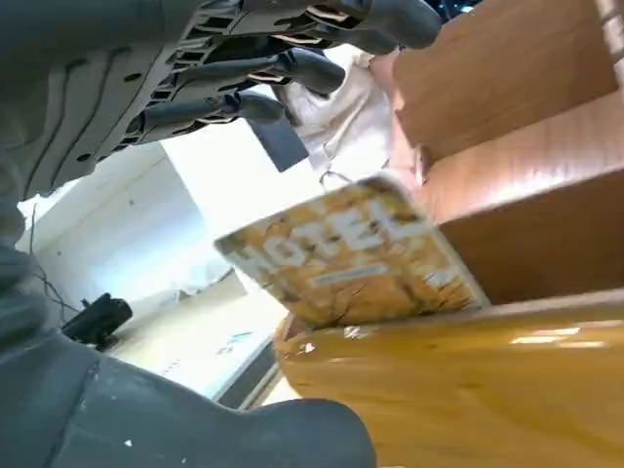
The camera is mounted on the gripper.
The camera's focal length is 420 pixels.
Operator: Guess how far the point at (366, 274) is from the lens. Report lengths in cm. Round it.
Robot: approximately 10 centimeters
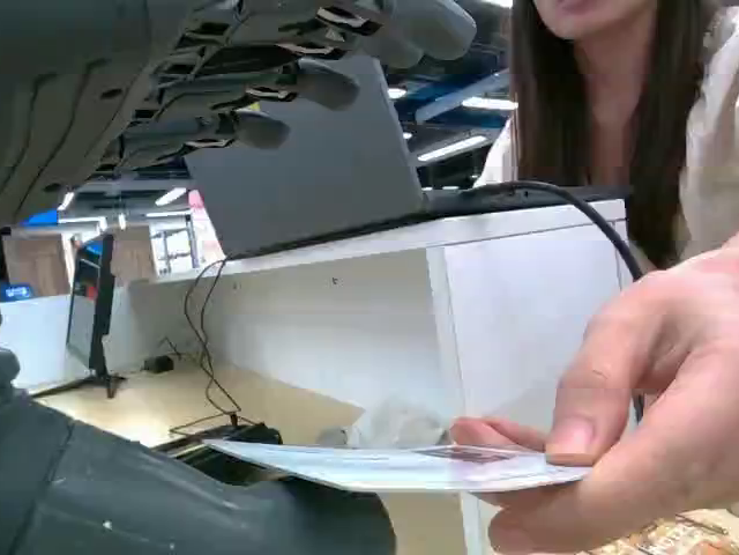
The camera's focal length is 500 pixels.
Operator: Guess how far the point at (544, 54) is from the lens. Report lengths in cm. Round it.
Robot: approximately 57 centimeters
